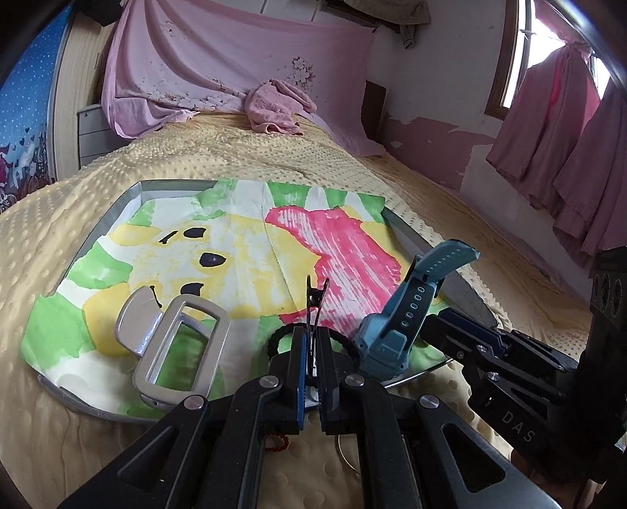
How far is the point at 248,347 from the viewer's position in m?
0.139

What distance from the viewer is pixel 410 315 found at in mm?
132

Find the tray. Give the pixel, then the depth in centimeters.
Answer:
[129, 194], 19.6 centimeters

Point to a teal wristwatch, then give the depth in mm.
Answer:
[396, 317], 134 mm

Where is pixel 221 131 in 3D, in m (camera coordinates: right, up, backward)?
(-0.319, 0.515, -0.727)

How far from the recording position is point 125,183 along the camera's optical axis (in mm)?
238

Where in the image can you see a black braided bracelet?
(345, 339)

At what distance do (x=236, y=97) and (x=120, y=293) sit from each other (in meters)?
1.224

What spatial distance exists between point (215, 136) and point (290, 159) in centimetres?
29.3

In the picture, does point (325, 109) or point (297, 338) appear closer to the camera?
point (297, 338)

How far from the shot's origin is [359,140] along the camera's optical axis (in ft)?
4.255

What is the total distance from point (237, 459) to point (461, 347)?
0.130 metres

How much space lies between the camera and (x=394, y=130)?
140.2 cm

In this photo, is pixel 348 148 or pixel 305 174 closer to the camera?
pixel 305 174

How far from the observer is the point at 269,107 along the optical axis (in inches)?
34.82

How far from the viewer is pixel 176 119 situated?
766mm

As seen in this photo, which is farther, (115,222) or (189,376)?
(115,222)

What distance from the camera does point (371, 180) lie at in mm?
566

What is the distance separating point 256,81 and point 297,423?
61.19 inches

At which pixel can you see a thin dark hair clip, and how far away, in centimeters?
[316, 302], 15.2 centimeters

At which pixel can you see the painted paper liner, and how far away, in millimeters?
(243, 251), 216 millimeters

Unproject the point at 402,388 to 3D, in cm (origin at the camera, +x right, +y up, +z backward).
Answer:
(6.4, -8.0, -14.5)
